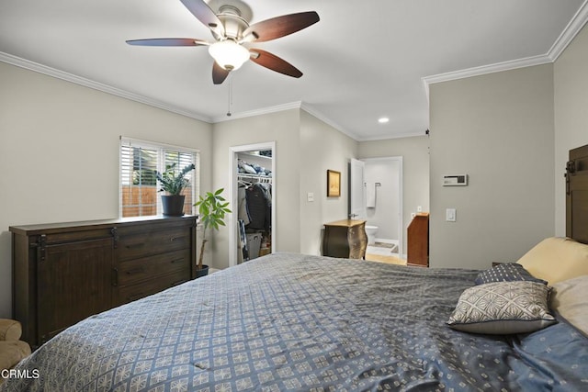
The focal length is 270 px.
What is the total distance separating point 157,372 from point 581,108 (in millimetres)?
2935

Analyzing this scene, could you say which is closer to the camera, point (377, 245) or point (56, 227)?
point (56, 227)

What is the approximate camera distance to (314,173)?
4.05 metres

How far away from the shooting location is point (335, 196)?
15.5 ft

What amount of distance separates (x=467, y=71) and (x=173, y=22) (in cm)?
266

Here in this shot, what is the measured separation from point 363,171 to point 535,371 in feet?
16.7

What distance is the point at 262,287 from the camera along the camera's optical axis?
5.33ft

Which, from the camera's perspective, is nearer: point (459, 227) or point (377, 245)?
point (459, 227)

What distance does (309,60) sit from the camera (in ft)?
8.15

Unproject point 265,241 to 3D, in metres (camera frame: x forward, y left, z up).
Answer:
(4.82, 0.52, -0.82)

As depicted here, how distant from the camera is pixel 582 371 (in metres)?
0.73

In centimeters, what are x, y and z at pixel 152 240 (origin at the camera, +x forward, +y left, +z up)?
(302, 158, -50)

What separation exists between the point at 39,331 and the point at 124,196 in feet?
5.22

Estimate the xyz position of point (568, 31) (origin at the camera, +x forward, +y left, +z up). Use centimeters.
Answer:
(198, -201, 121)

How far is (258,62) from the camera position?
2.00m

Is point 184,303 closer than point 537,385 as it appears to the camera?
No

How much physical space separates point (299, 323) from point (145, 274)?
2427mm

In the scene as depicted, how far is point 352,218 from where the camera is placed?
17.4 feet

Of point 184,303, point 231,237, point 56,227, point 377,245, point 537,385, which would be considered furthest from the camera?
point 377,245

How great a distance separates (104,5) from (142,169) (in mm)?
2118

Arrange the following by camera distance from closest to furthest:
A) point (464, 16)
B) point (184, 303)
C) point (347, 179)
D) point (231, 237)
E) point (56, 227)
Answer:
1. point (184, 303)
2. point (464, 16)
3. point (56, 227)
4. point (231, 237)
5. point (347, 179)

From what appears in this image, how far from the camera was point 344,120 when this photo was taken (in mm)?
4570

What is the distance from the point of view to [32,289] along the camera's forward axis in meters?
2.14
